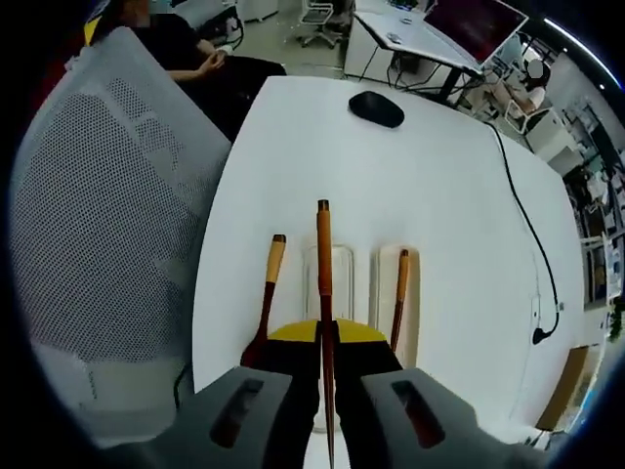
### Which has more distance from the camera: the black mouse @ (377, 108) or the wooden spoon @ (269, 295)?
The black mouse

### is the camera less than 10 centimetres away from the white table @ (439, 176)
No

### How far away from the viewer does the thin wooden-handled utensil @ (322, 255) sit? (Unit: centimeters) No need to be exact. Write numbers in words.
Thirteen centimetres

